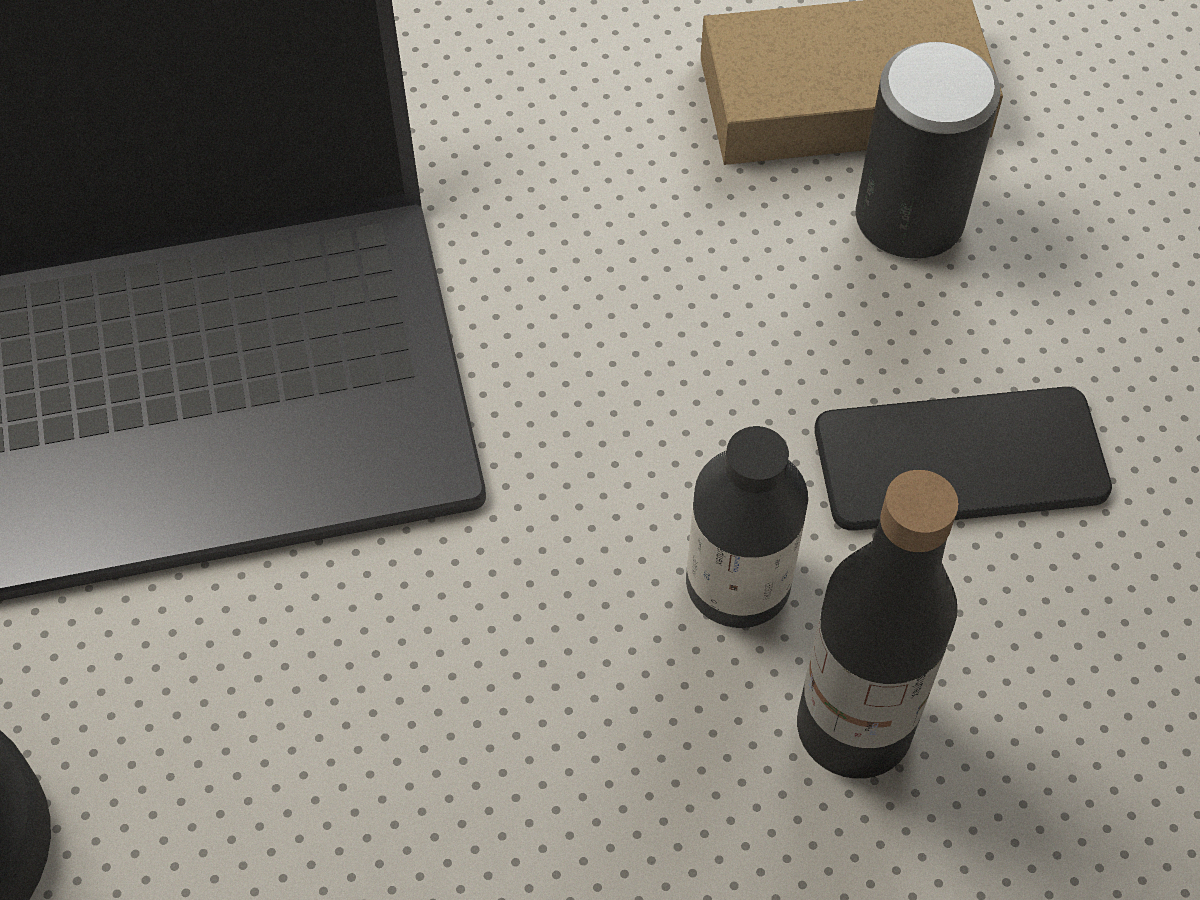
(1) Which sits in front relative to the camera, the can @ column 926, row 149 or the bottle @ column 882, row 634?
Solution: The bottle.
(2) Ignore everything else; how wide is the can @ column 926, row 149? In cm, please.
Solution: 6.4 cm.
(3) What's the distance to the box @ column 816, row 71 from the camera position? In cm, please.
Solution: 118.6 cm.
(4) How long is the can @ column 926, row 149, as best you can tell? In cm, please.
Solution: 13.2 cm.
